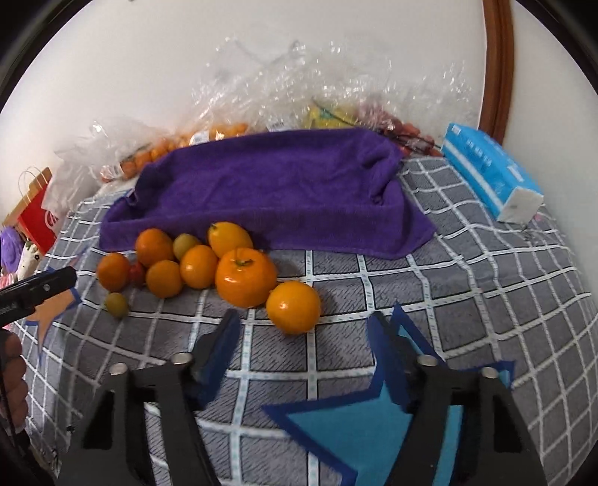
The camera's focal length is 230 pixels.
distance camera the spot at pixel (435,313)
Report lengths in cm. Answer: 13.9
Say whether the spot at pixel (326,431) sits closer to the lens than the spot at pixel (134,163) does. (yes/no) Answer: yes
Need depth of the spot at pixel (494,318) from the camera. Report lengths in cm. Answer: 12.3
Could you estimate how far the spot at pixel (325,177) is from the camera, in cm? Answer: 26.6
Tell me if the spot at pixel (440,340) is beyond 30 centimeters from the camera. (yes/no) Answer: no
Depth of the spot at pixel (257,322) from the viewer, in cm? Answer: 15.3
